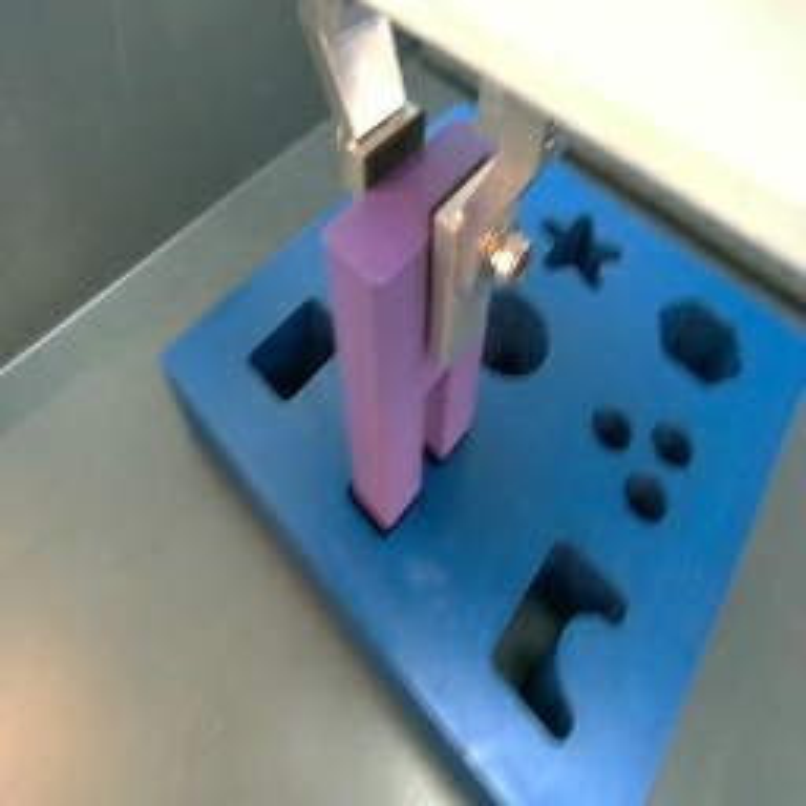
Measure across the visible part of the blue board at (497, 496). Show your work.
Real span ≈ 24.0 cm
Endpoints: (343, 615), (755, 299)
Span in pixels = √((755 - 343)² + (615 - 299)²) = 519 px
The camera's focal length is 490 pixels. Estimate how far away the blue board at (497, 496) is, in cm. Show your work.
Distance = focal length × real span / span in pixels = 490 × 24.0 / 519 = 22.7 cm
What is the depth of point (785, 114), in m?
0.06
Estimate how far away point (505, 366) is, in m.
0.28
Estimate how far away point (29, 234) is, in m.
0.27
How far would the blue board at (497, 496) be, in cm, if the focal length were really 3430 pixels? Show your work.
Distance = focal length × real span / span in pixels = 3430 × 24.0 / 519 = 158.6 cm
